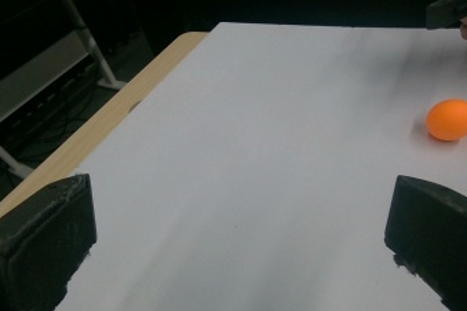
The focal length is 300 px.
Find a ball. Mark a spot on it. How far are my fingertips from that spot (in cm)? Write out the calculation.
Where the fingertips would meet: pixel (240, 182), depth ≈ 11.2 cm
Ball: pixel (452, 120), depth ≈ 27.7 cm
Forward = object depth - fingertip depth = 27.7 - 11.2 = 16.5 cm
Right of the fingertips ≈ 21.4 cm
Down from the fingertips ≈ -4.8 cm
Distance = √(forward² + right² + down²) = √(16.5² + 21.4² + (-4.8)²) = 27.4 cm
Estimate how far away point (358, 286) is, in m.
0.230
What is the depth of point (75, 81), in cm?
202.7
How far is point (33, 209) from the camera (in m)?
0.063
